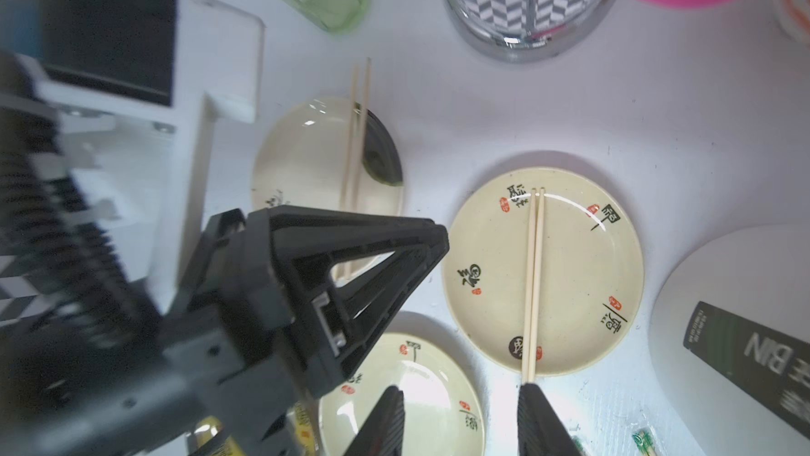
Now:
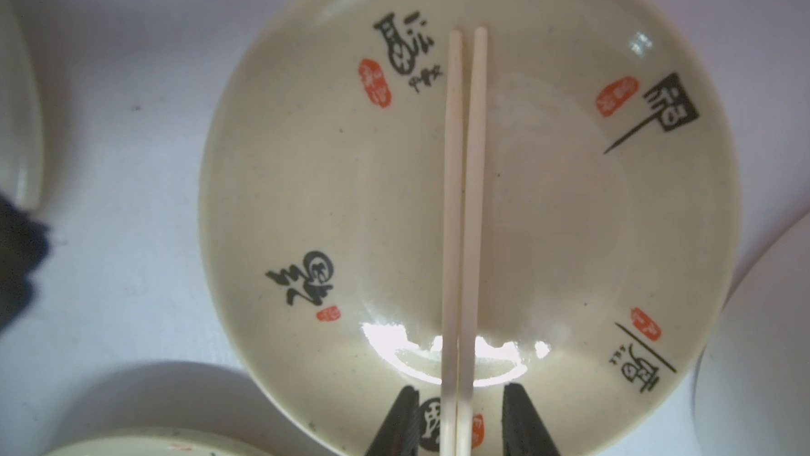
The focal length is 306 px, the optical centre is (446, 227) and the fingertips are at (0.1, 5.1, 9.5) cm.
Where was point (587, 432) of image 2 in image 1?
[590, 352]
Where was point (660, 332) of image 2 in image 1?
[621, 306]
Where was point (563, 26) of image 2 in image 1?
[570, 188]
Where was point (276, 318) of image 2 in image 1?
[458, 289]
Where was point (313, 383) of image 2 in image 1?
[469, 320]
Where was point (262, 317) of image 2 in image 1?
[454, 288]
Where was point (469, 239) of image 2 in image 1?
[536, 261]
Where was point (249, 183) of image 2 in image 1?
[457, 236]
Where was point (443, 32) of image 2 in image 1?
[529, 189]
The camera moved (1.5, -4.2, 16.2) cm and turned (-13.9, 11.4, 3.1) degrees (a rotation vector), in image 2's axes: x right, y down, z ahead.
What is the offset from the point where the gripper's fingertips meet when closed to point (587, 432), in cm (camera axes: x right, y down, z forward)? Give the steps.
Match in image 1: (590, 352)
Lens distortion: small
Without the rotation = (590, 352) rotated by (13.9, -11.4, -3.1) degrees = (519, 261)
Shift in y = 261 − 432 = -171 px
Pixels from centre = 261 − 227 = 34 px
Depth = (focal length × move down − pixels from centre × move ahead) / shift = (306 × (-4.2) − 34 × 16.2) / (-171) = (-1285.2 − 550.8) / (-171) = -1836 / (-171) = 10.7 cm
Right of the camera ≈ 4.9 cm
Down from the camera ≈ 6.7 cm
From the fingertips = (right, down, depth) − fingertips = (4.9, 6.7, 10.7) − (0.1, 5.1, 9.5) = (4.8, 1.6, 1.2) cm
Between the fingers? no
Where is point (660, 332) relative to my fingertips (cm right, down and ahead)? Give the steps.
Match in image 1: (621, 306)
Lens distortion: small
Without the rotation = (621, 306) rotated by (13.9, -11.4, -3.1) degrees = (546, 220)
Shift in x = 546 − 660 = -114 px
Pixels from centre = 546 − 446 = 100 px
Depth = (focal length × move right − pixels from centre × move ahead) / shift = (306 × 1.5 − 100 × 16.2) / (-114) = (459 − 1620) / (-114) = -1161 / (-114) = 10.2 cm
Right of the camera ≈ 7.1 cm
Down from the camera ≈ 3.3 cm
From the fingertips = (right, down, depth) − fingertips = (7.1, 3.3, 10.2) − (0.1, 5.1, 9.5) = (7.0, -1.8, 0.7) cm
Between the fingers? no
